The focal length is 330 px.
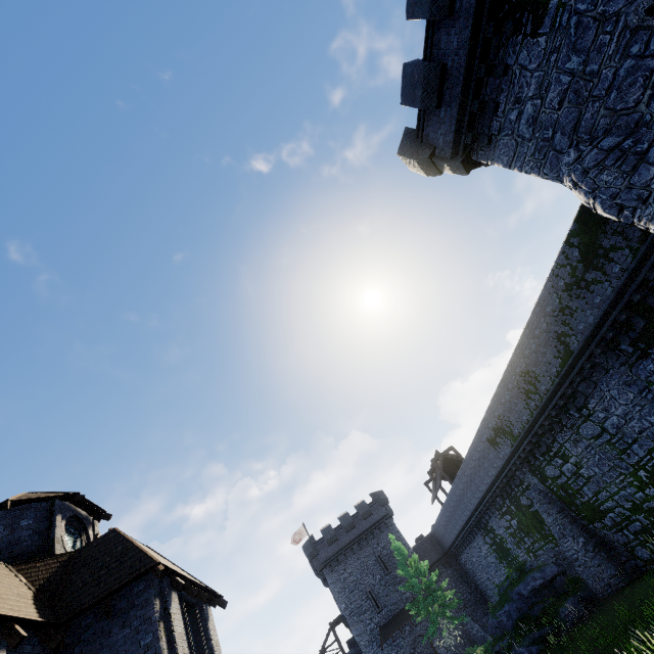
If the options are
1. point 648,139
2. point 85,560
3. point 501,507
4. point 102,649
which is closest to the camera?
point 648,139

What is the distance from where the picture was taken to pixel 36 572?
11.9 m

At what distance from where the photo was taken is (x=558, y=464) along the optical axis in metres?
19.4

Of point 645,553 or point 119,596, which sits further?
point 645,553

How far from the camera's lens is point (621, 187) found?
8.73 meters

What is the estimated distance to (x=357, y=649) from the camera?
1364 inches

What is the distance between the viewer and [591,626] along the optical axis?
16234mm

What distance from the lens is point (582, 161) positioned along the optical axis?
9500 mm

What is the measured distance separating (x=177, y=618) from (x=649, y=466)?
2041 centimetres

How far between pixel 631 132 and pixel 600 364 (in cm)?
1030

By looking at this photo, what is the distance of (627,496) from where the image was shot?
1636cm

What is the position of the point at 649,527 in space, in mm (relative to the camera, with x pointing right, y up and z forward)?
(15837, -9863, 16062)

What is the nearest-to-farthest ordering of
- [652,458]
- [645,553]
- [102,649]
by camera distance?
[102,649], [652,458], [645,553]

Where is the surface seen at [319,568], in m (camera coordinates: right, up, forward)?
(-0.87, -27.58, 37.31)

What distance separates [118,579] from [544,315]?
2015 cm

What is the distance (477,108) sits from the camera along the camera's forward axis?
11461 millimetres

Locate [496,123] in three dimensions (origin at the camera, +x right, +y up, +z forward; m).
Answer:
(5.92, 7.14, 11.45)

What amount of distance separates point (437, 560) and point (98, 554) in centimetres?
3952

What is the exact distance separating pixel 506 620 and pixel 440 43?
3157 cm

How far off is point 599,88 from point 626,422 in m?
13.9

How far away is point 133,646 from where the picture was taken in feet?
32.5

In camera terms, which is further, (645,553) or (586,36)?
(645,553)

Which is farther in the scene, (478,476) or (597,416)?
(478,476)
